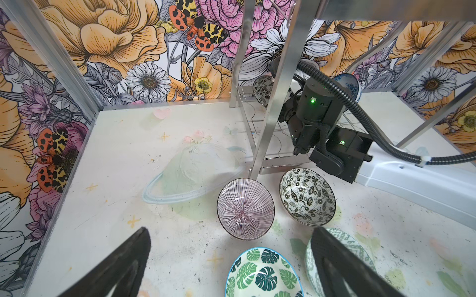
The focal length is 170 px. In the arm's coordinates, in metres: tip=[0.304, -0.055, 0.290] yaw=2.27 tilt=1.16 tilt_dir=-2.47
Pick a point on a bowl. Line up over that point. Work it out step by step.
Bowl: at (306, 193)
Spot straight below the gripper: (222, 275)
Gap right in the image ≈ 0.196 m
Gap up in the image ≈ 0.144 m
Image right, in the arm's axes = (cos(yaw), sin(yaw)) = (cos(2.27), sin(2.27)) = (-0.644, 0.765)
Image up, in the arm's axes = (-sin(yaw), cos(yaw)) = (-0.765, -0.644)
Move = gap right * image right + gap up * image up = 0.196 * (-0.644, 0.765) + 0.144 * (-0.765, -0.644) = (-0.236, 0.057) m
Goal = tip + move = (0.304, -0.055) + (-0.236, 0.057) = (0.068, 0.002) m
Distance to move = sqrt((-0.236)^2 + 0.057^2) = 0.243 m
Lined up before the move (within 0.02 m)? 0.243 >= 0.02, so no
